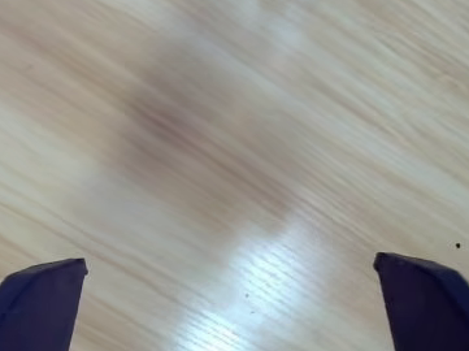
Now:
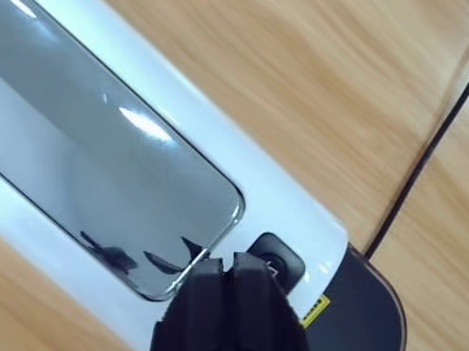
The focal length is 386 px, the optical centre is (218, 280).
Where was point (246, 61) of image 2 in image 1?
out of view
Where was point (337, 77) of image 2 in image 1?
out of view
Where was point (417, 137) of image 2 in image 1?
out of view
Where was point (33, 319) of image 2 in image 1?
out of view
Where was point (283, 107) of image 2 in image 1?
out of view
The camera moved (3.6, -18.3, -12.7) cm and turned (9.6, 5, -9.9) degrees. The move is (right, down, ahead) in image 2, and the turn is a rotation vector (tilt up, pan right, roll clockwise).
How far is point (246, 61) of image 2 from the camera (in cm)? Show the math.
In image 1: out of view, so can't triangulate
Depth by eye ≈ 34.0 cm
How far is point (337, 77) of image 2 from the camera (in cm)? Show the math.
In image 1: out of view, so can't triangulate
Depth by eye ≈ 34.5 cm
